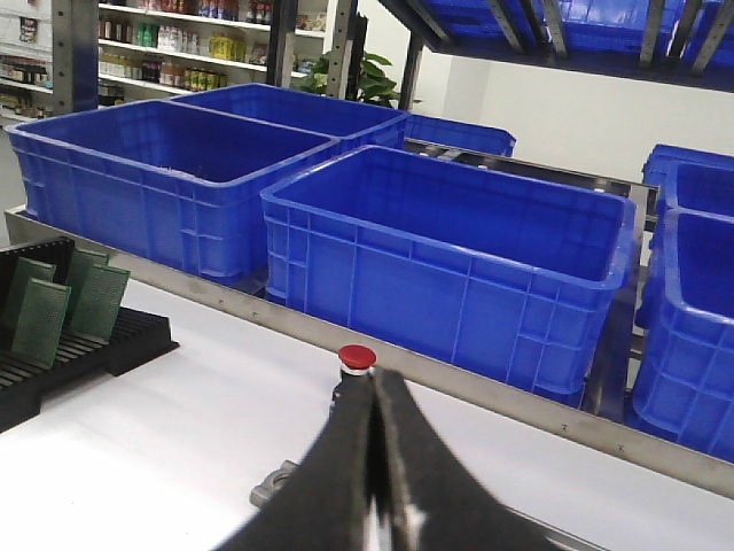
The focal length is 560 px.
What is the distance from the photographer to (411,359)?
67.4cm

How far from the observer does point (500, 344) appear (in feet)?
2.05

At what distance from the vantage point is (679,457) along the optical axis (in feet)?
1.87

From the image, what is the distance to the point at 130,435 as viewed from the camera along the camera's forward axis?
513 mm

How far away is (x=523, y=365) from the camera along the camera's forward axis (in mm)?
623

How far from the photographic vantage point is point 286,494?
7.4cm

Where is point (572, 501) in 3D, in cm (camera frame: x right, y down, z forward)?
(19.0, 21.7, 51.8)

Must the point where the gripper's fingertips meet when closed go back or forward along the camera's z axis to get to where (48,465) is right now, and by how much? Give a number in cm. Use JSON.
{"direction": "forward", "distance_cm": 34.9}

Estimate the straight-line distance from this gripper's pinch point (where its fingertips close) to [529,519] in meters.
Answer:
0.43

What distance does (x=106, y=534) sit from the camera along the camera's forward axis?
1.347 feet

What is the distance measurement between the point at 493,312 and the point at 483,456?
0.487 feet

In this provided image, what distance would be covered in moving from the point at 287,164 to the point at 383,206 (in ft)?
0.68

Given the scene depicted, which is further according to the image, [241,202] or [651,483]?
[241,202]

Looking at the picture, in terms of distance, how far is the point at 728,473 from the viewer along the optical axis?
0.55 m

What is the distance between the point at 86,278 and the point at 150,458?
0.762 feet

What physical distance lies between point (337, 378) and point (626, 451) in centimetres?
31.7

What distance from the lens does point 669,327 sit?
0.55 meters

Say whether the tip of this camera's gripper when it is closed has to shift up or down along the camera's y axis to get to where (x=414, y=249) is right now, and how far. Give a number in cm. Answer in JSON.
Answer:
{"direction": "up", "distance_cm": 4.6}

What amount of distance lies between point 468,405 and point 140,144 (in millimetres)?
819

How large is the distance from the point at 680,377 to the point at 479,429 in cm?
20.1

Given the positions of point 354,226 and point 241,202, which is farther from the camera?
point 241,202

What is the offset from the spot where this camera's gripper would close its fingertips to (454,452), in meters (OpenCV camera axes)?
(0.087, 0.156, 0.444)

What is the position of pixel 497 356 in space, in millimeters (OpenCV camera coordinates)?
(149, 105, 633)

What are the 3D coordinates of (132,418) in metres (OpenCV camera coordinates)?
(-0.218, 0.147, 0.536)

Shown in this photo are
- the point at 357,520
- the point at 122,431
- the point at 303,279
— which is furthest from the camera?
the point at 303,279

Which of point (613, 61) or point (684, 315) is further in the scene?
point (613, 61)

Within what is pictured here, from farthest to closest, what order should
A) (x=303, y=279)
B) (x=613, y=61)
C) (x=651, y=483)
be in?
(x=613, y=61) → (x=303, y=279) → (x=651, y=483)
